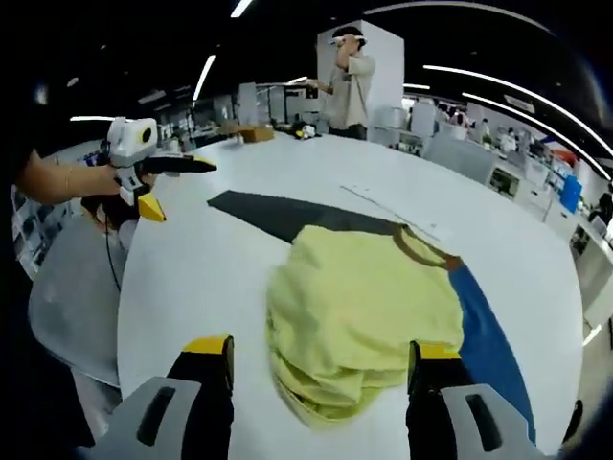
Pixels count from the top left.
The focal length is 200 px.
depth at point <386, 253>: 30.5 cm
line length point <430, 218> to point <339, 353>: 37.1 cm
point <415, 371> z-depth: 7.4 cm
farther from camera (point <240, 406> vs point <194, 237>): point <194, 237>
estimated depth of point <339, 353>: 14.3 cm
